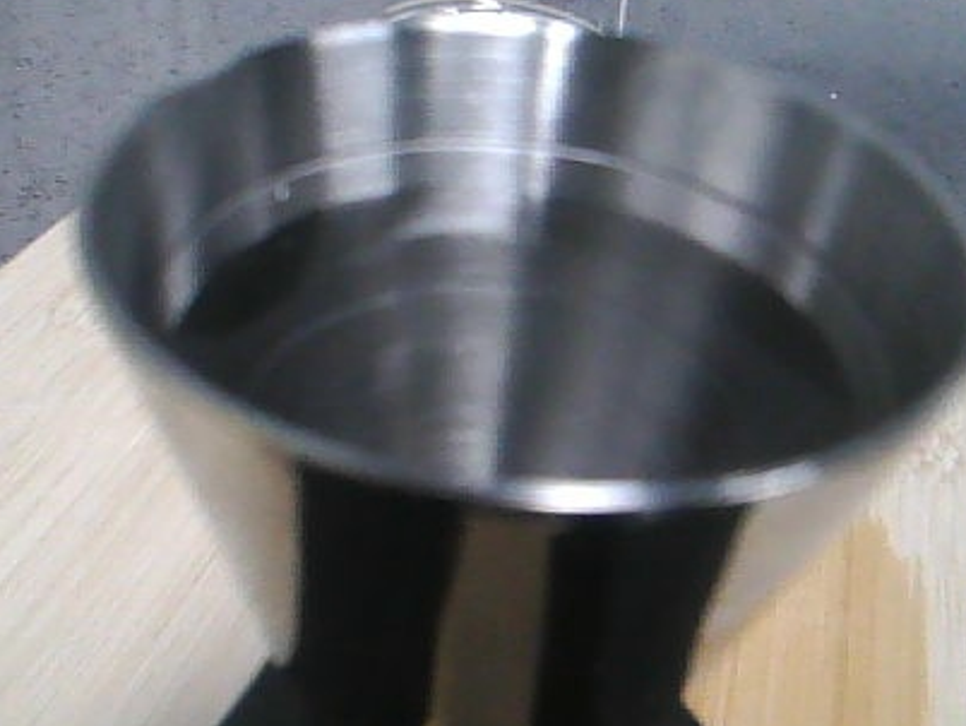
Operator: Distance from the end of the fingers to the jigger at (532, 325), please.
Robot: 0.036 m
